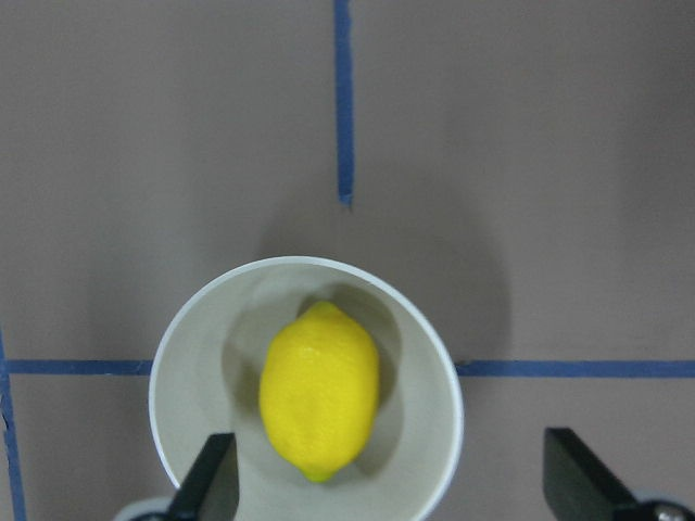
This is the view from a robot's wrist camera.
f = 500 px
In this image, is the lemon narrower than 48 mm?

No.

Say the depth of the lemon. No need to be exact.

Roughly 246 mm.

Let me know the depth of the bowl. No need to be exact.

Roughly 277 mm.

